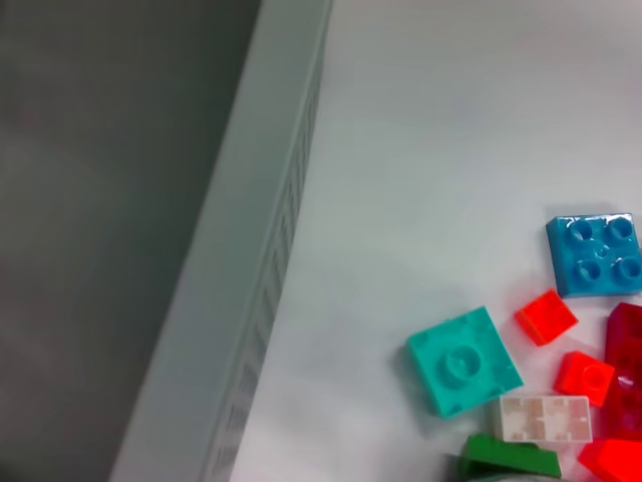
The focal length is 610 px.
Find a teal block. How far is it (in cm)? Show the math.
Position in the image: (463, 359)
Endpoints: (420, 382), (503, 343)
Apparent span = √((503 − 420)² + (382 − 343)²) = 92 px
Actual span ≈ 3.3 cm
Depth = focal length × actual span / apparent span = 610 × 3.3 / 92 = 21.9 cm
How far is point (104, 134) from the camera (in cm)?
25.1
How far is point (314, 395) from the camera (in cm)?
22.7
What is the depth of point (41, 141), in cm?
25.0
